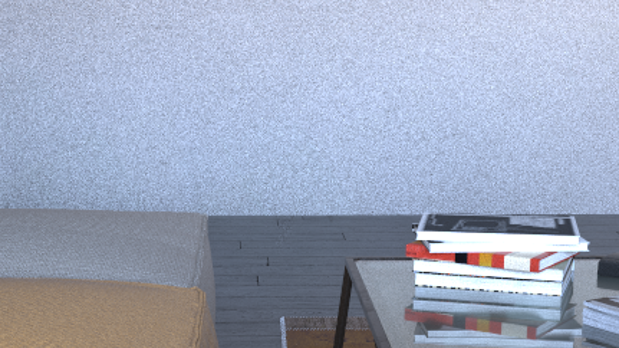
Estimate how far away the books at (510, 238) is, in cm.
219.5
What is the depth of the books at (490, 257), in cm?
218.1
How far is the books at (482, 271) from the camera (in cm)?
220.7
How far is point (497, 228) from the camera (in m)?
2.185
